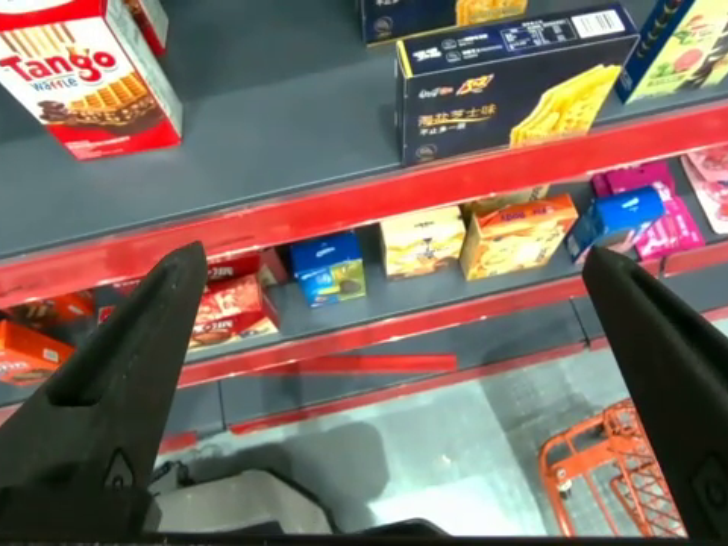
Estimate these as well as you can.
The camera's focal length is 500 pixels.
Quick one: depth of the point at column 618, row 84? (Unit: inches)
It's about 16.3 inches away.
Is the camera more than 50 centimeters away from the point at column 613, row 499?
Yes
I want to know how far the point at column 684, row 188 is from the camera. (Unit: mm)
Roughly 819 millimeters.
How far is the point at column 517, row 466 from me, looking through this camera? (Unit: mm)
Around 1135 millimeters.
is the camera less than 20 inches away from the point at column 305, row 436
No
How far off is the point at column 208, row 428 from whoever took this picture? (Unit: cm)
About 110.1 centimeters from the camera.
